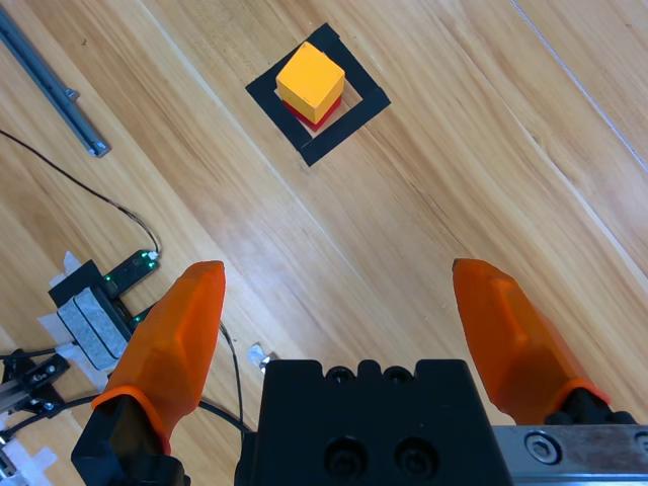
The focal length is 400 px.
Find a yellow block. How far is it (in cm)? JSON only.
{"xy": [311, 80], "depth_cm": 31.3}
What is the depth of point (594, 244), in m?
0.387
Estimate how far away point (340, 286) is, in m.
0.392
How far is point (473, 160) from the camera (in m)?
0.388
